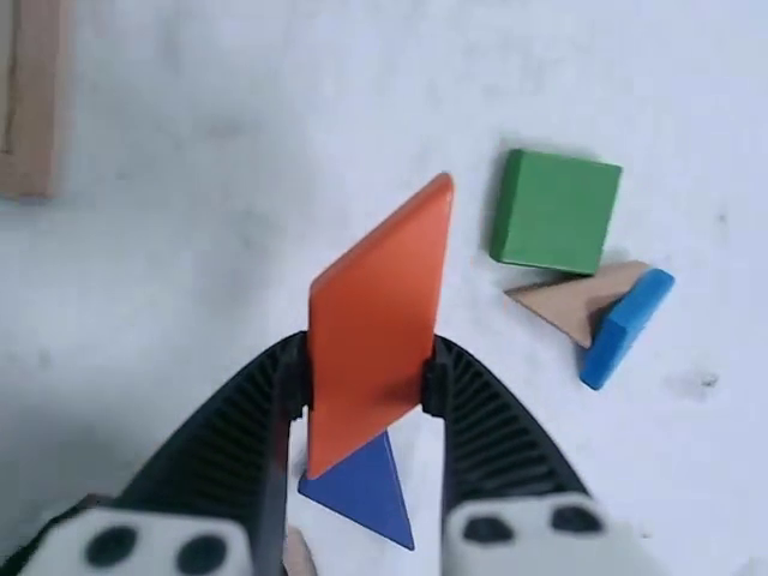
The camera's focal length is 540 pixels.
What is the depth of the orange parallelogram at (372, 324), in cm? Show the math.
Real span ≈ 2.8 cm
Endpoints: (309, 315), (433, 334)
Apparent span = √((433 - 309)² + (334 - 315)²) = 125 px
Depth = focal length × real span / apparent span = 540 × 2.8 / 125 = 12.1 cm
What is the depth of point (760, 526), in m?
0.25
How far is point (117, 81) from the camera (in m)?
0.18
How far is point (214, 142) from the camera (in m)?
0.19
